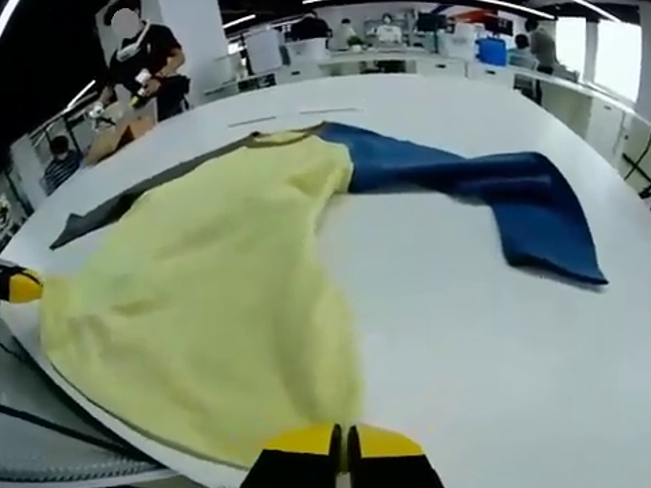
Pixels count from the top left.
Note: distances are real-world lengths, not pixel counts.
How far is pixel 536,186 to pixel 269,377? No need to be exact. Tell me briefly.
Approximately 11 in.
what depth is pixel 388,195 at
No need to be exact. Tell me briefly.
10 in or so.
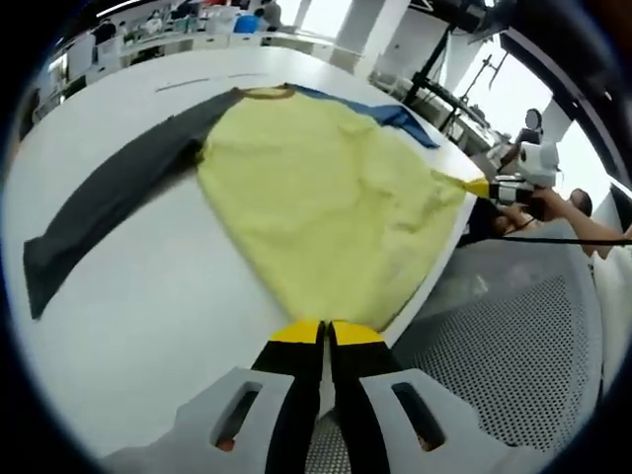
How far is pixel 207,73 to pixel 215,100? No need to be exact. Tell me briefly.
Approximately 9 in.
what depth is pixel 435,199 at
No need to be exact. Tell me briefly.
11 in or so.
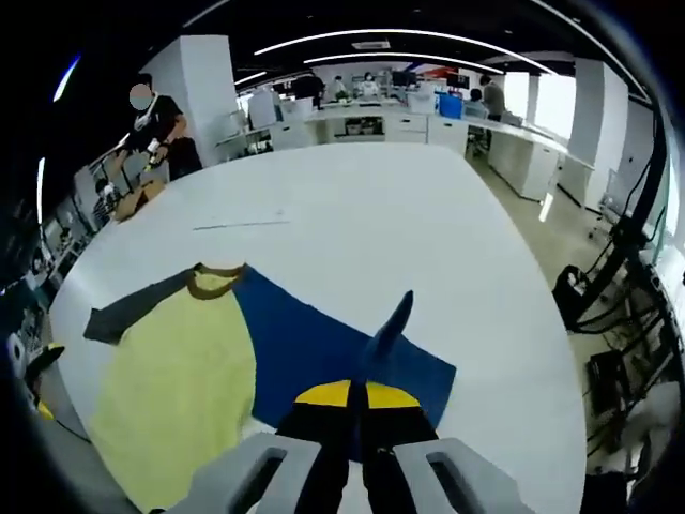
How far is pixel 434,210 to pixel 382,407? No need to be exact. Tell me briefly.
Approximately 15 in.
what depth is pixel 298,266 at
No need to be exact. Tell me briefly.
13 in or so.
